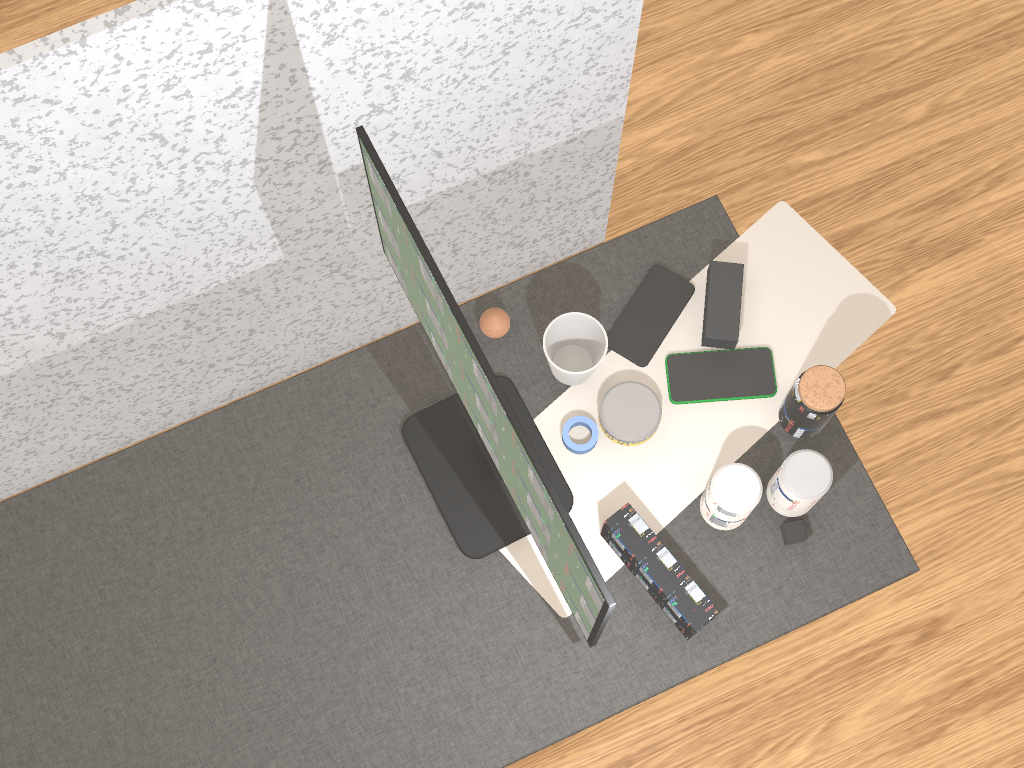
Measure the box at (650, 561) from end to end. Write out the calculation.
Real size ~ 18.1 cm
Edges: (612, 515), (703, 626)
Apparent size = sqrt((703 - 612)**2 + (626 - 515)**2) = 144 px
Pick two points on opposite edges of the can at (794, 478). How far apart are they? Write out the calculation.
Real size ~ 6.5 cm
Edges: (781, 465), (817, 501)
Apparent size = sqrt((817 - 781)**2 + (501 - 465)**2) = 51 px
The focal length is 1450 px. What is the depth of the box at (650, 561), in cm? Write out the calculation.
Depth = focal length * real size / apparent size = 1450 * 18.1 / 144 = 182.3 cm
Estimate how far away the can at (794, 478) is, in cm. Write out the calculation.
Depth = focal length * real size / apparent size = 1450 * 6.5 / 51 = 184.8 cm
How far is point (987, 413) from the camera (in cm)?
284.4
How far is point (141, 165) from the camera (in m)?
1.89
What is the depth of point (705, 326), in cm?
199.4
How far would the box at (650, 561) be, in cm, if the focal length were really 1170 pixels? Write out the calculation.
Depth = focal length * real size / apparent size = 1170 * 18.1 / 144 = 147.1 cm
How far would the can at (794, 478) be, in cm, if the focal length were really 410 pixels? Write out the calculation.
Depth = focal length * real size / apparent size = 410 * 6.5 / 51 = 52.3 cm
